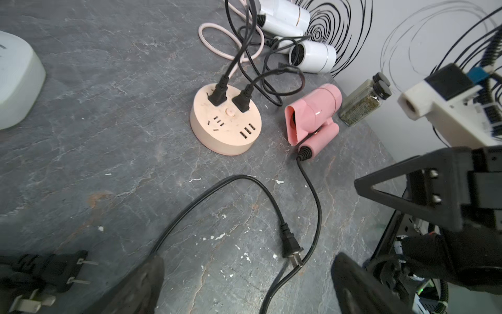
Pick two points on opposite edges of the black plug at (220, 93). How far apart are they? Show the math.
Real size ~ 3.7 cm
Endpoints: (213, 104), (228, 82)
Apparent size = sqrt((228 - 213)**2 + (104 - 82)**2) = 27 px
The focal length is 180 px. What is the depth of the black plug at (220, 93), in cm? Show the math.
Distance from the camera = focal length * real size / apparent size = 180 * 3.7 / 27 = 24.7 cm
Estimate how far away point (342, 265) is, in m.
0.085
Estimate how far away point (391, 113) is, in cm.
52.0
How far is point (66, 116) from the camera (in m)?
0.196
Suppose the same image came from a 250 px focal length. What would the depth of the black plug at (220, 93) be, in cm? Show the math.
Distance from the camera = focal length * real size / apparent size = 250 * 3.7 / 27 = 34.3 cm
